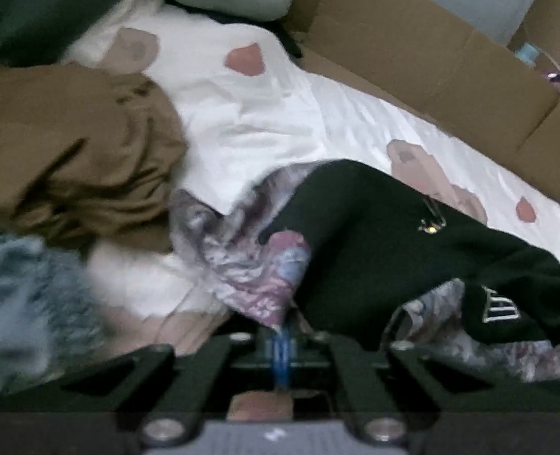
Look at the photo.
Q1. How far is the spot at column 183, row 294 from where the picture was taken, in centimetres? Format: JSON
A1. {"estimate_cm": 34.3}

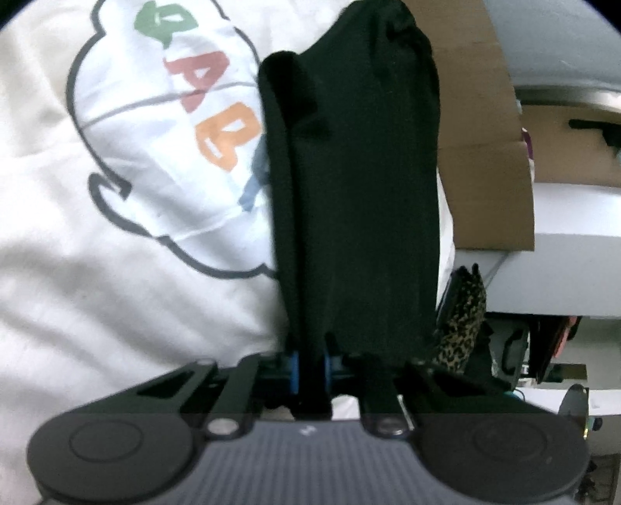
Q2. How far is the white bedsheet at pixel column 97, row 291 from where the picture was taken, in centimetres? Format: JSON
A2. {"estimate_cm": 7.8}

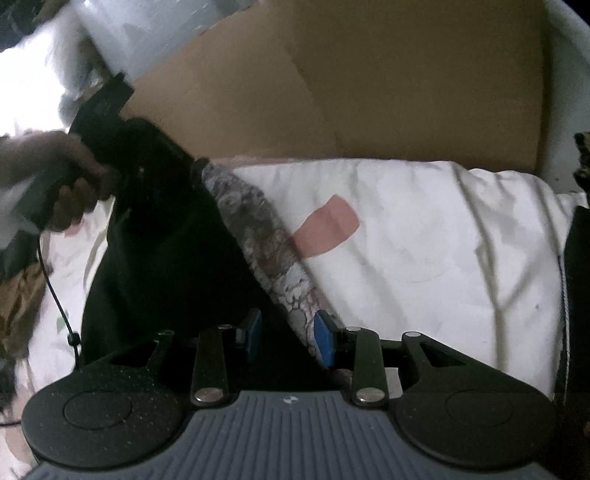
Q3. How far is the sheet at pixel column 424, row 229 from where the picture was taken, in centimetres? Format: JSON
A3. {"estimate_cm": 19.7}

